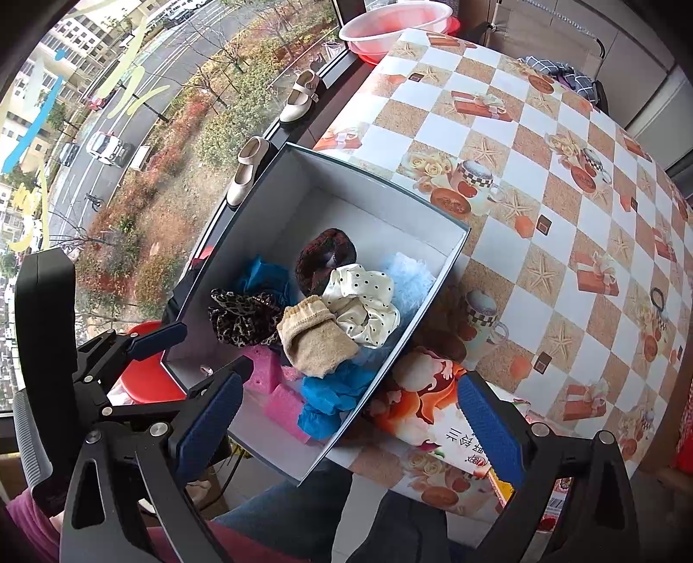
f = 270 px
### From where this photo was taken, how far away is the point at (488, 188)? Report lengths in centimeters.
Roughly 29.5 cm.

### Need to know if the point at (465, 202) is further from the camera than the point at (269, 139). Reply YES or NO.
NO.

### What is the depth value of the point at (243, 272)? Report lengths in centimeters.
Roughly 28.7 cm.

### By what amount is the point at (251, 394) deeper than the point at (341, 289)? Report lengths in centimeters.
Roughly 7.5 cm.

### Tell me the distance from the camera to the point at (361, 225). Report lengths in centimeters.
Roughly 31.7 cm.

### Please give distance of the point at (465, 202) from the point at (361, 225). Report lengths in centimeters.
Roughly 13.3 cm.

